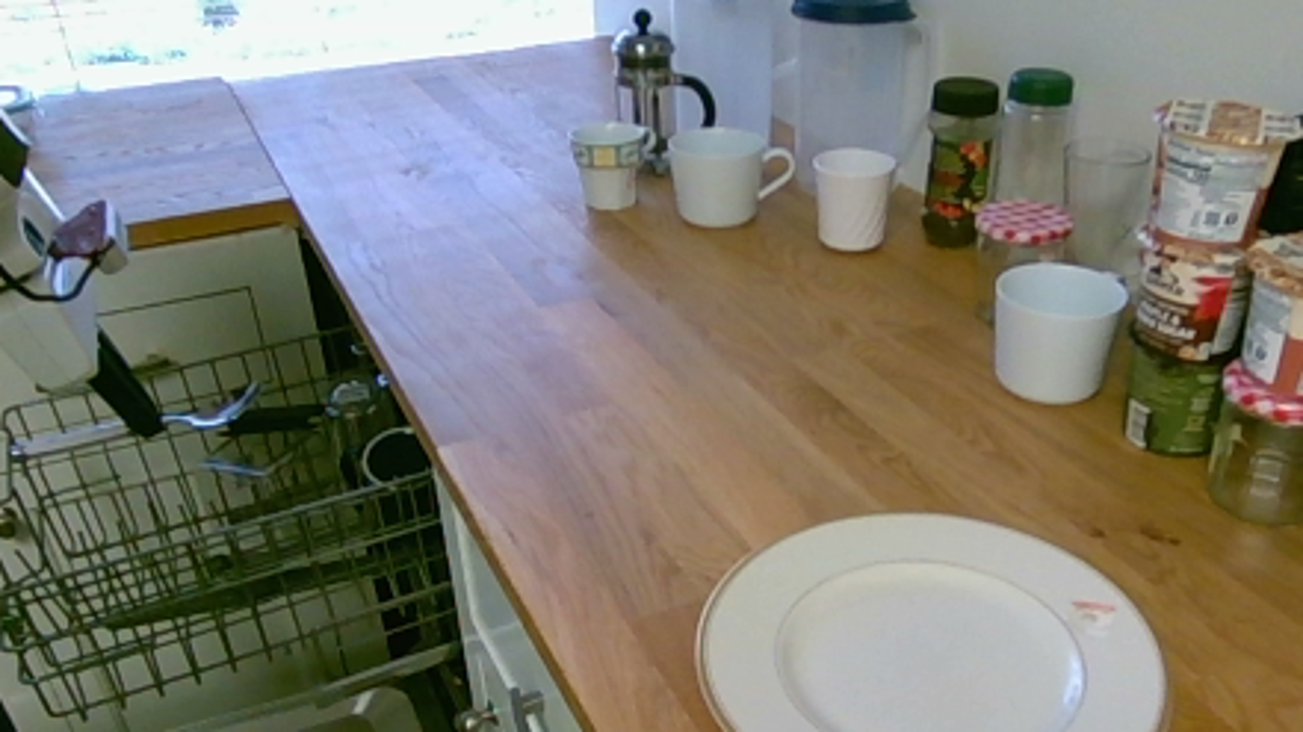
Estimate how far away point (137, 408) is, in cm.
92.6
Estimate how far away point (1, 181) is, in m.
0.72
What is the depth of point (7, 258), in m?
0.77
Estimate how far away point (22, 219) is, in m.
0.79
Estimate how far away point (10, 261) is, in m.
0.77
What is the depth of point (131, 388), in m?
0.91
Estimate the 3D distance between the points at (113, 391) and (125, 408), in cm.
2.0
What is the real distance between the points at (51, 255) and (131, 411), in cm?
14.2
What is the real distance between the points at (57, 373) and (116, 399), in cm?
11.2
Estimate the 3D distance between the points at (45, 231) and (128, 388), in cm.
14.2
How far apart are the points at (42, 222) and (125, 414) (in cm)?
17.2
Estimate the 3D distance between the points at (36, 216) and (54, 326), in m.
0.09
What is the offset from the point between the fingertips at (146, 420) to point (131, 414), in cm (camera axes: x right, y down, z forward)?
-0.2, -0.4, -2.0
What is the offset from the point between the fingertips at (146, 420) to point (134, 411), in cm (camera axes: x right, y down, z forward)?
0.1, -0.6, -2.0
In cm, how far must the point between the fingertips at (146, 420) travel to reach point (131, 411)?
2.2
